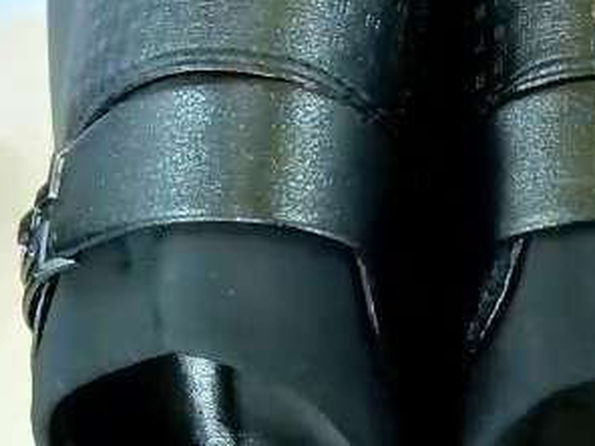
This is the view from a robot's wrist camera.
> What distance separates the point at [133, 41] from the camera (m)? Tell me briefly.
The camera is 0.106 meters from the point at [133, 41].
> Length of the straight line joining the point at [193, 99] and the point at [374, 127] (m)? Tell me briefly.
It comes to 0.025 meters.
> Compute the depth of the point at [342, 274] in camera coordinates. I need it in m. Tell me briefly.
The point at [342, 274] sits about 0.094 meters away.
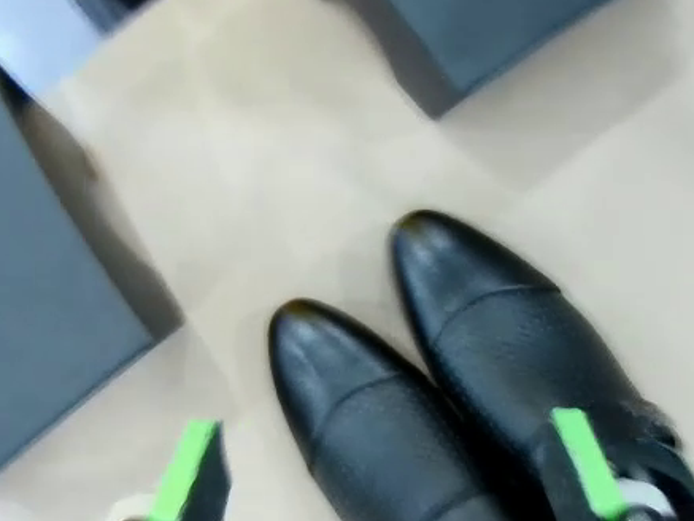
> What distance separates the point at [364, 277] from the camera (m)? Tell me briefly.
The camera is 0.332 meters from the point at [364, 277].
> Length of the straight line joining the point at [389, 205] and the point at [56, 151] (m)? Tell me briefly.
It comes to 0.206 meters.
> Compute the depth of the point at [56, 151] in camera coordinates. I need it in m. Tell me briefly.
The point at [56, 151] sits about 0.316 meters away.
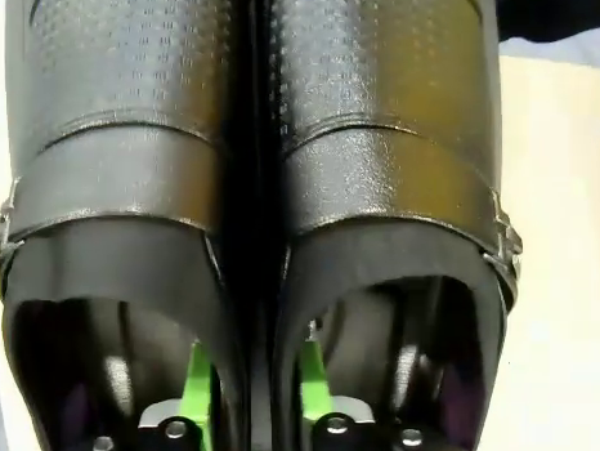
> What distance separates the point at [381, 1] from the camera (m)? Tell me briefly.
The camera is 0.118 meters from the point at [381, 1].
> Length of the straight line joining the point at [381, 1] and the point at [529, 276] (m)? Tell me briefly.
It comes to 0.236 meters.
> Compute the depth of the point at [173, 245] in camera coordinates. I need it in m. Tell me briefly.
The point at [173, 245] sits about 0.095 meters away.
